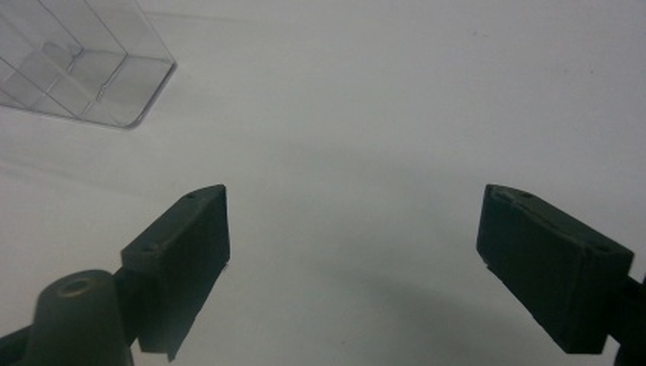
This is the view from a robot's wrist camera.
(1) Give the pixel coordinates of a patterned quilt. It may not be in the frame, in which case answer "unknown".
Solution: unknown
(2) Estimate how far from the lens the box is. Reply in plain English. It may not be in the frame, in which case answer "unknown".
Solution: The distance from the camera to the box is 185 mm.
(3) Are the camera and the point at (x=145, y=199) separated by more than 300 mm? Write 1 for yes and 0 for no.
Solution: 0
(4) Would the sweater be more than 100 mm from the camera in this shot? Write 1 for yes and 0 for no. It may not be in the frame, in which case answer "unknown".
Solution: unknown
